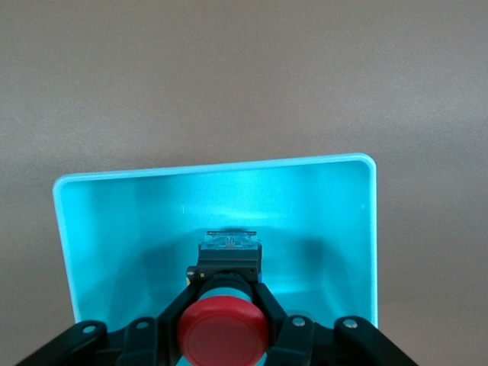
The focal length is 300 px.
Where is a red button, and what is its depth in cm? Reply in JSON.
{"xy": [223, 329], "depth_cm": 11.7}
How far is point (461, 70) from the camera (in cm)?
19.3
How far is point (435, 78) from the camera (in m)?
0.193
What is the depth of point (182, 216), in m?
0.204
